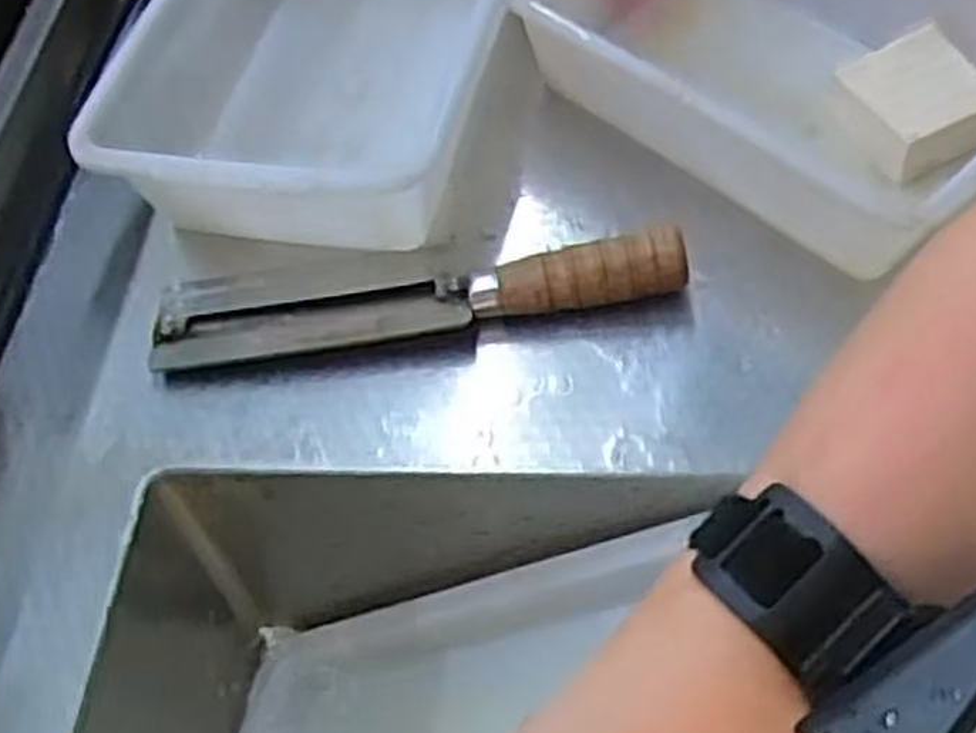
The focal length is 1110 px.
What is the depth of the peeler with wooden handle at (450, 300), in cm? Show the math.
Endpoints: (155, 341), (689, 260)
Actual size ≈ 26.6 cm
Size in the image = √((689 − 155)² + (341 − 260)²) = 540 px
Distance = focal length × actual size / size in the image = 1110 × 26.6 / 540 = 54.7 cm
